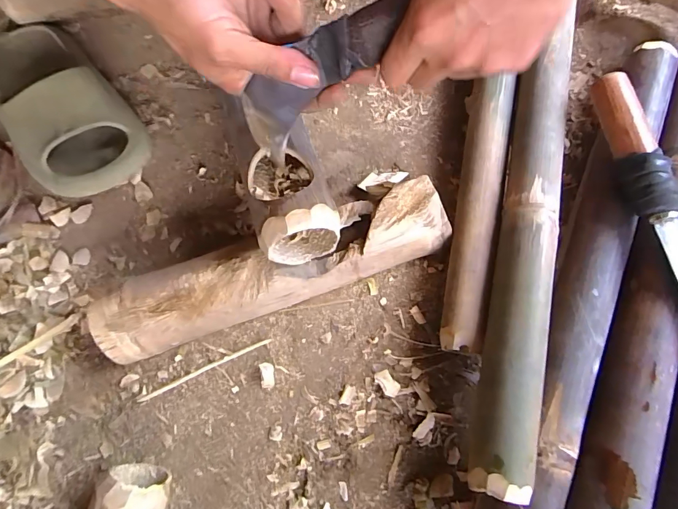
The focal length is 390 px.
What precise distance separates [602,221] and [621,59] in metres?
0.218

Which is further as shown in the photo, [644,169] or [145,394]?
[145,394]

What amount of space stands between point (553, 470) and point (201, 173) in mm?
423

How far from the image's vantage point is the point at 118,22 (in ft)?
1.637

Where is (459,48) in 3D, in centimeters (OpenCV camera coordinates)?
(6.9, -11.7, 21.3)

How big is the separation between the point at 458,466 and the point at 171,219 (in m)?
0.365

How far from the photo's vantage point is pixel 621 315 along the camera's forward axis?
0.991 feet

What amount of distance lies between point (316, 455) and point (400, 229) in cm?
20.8

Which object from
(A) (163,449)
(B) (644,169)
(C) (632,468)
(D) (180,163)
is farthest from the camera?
(D) (180,163)

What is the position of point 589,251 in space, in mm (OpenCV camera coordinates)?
(221, -2, 316)

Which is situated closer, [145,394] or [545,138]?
[545,138]

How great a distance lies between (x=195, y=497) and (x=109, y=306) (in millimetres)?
176

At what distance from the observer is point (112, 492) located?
0.965ft

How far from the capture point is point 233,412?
35.9 centimetres

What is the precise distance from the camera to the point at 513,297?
0.964 ft

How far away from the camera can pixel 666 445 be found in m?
0.267

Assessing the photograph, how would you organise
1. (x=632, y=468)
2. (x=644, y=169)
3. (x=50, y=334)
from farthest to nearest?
(x=50, y=334), (x=644, y=169), (x=632, y=468)

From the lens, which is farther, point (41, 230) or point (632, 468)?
point (41, 230)

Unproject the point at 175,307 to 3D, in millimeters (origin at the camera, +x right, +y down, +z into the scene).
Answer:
(-137, 46, 352)

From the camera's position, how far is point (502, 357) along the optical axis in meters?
0.283

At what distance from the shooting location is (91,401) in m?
0.375

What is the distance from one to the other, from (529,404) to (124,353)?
0.335 m

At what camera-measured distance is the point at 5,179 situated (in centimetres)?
44.3
